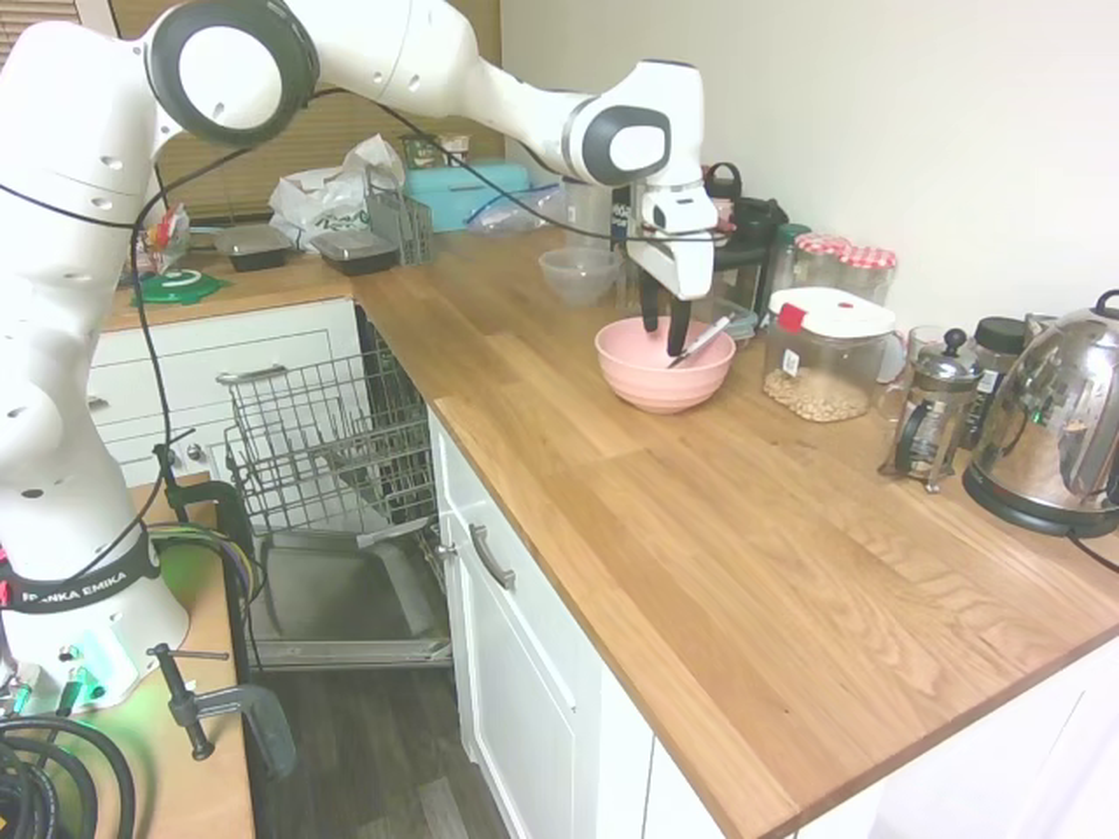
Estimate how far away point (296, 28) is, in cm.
52.9
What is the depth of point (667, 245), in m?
0.83
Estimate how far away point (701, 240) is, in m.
0.78
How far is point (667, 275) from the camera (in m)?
0.84
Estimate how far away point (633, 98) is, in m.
0.73
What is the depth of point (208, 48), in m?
0.48
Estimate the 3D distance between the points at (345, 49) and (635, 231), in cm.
45.9
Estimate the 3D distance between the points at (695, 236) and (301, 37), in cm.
45.0
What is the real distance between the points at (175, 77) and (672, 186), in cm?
51.3
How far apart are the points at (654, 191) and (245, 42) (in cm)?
46.1
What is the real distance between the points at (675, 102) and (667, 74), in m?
0.03
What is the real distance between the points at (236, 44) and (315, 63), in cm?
7.1
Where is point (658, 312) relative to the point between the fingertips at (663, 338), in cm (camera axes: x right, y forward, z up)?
-0.4, 2.3, 4.0
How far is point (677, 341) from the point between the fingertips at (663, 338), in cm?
5.3
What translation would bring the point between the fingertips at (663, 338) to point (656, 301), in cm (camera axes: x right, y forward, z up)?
-0.8, 1.4, 5.4
